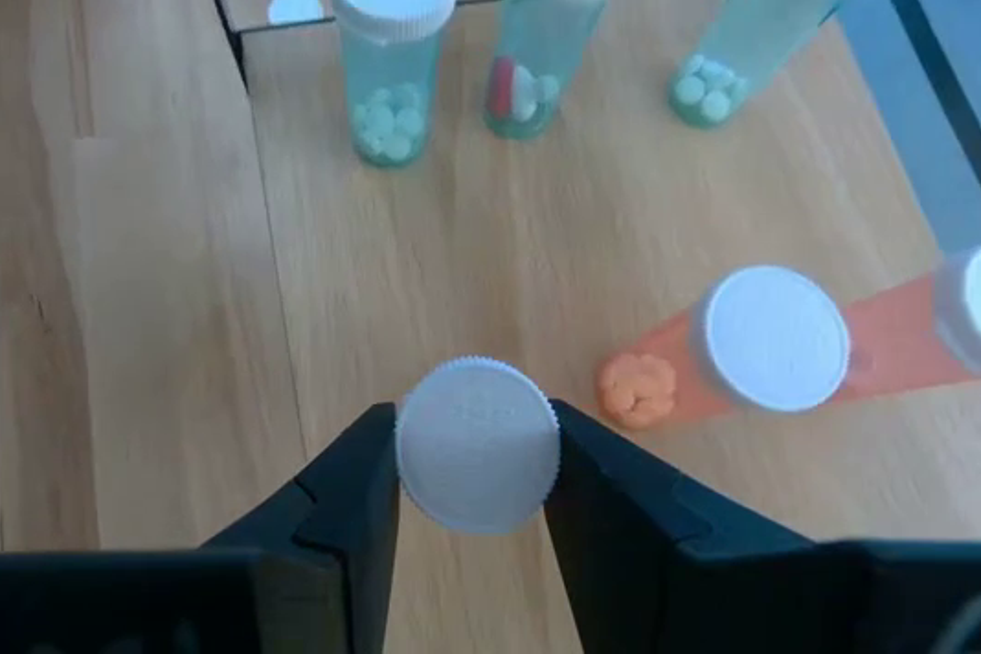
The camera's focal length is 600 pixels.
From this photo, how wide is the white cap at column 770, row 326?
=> Approximately 2.6 centimetres.
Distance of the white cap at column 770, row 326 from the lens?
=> Estimated at 10.4 centimetres.
